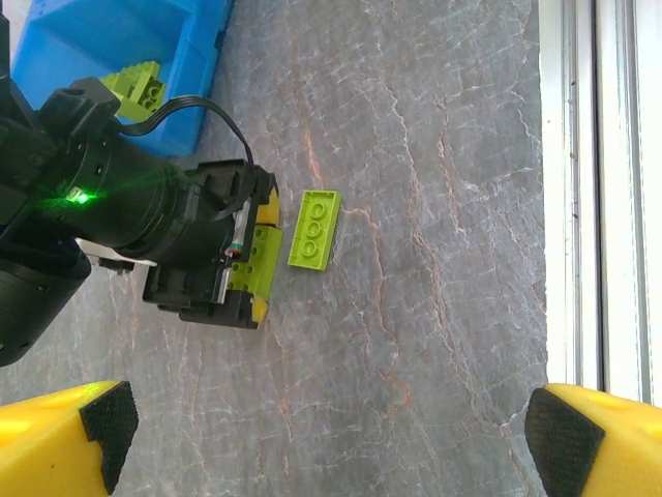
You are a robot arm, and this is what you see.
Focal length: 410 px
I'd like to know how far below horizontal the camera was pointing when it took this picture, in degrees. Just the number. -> 58
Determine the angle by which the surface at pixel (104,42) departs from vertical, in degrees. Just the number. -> 0
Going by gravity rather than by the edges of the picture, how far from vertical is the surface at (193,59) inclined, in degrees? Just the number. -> 9
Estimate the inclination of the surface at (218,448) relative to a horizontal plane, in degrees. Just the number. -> 0
